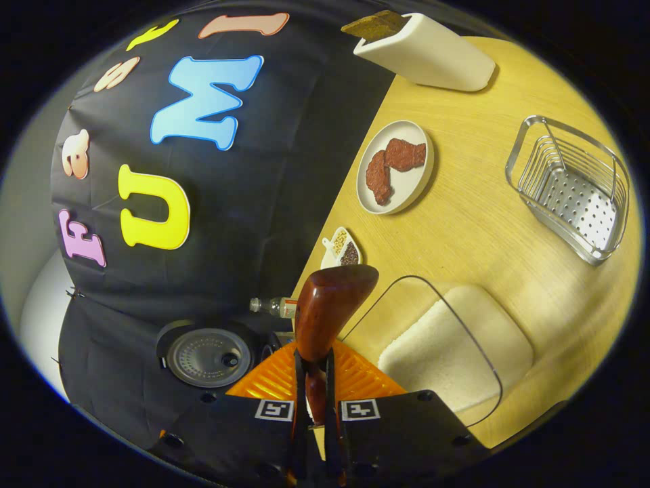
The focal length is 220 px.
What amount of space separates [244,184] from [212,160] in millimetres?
136

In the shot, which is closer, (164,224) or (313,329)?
(313,329)

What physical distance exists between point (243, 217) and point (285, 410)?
695mm

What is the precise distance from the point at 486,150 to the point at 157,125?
0.808 meters

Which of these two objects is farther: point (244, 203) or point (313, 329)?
point (244, 203)

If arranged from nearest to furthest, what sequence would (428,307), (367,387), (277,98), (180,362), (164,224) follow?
(367,387), (428,307), (180,362), (277,98), (164,224)

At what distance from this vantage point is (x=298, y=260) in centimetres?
84.1

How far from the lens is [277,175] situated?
620 mm

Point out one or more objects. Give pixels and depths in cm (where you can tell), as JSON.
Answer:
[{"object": "small bottle", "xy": [273, 306], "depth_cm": 56.0}, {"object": "wooden spoon", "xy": [331, 305], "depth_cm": 8.6}, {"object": "white chopstick holder", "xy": [426, 51]}, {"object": "metal wire drainer rack", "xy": [571, 186]}, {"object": "wooden table", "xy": [477, 224], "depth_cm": 22.1}]

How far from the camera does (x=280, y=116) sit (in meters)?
0.502

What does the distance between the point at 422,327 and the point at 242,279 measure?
2.460 feet

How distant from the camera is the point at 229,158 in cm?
55.4

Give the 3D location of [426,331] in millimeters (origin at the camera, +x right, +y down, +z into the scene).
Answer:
(127, 121, 228)

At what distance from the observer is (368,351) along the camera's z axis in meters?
0.360

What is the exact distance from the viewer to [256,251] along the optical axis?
772 mm

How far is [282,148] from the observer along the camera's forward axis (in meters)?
0.565

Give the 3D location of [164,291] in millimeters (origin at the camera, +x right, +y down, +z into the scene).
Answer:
(-680, 224, 716)

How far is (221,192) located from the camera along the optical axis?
0.611m
